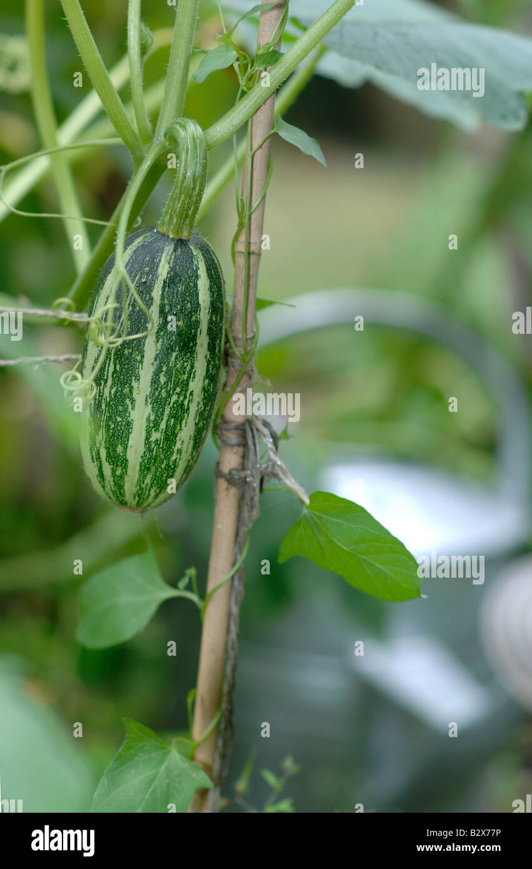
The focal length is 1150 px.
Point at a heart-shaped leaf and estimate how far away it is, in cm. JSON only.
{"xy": [352, 547], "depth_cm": 56.8}
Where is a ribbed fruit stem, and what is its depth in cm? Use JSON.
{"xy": [185, 178], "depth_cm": 52.5}
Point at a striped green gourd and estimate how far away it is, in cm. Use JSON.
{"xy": [162, 361], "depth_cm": 54.1}
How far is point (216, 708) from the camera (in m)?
0.619
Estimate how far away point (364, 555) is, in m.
0.566
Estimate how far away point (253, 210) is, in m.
0.556
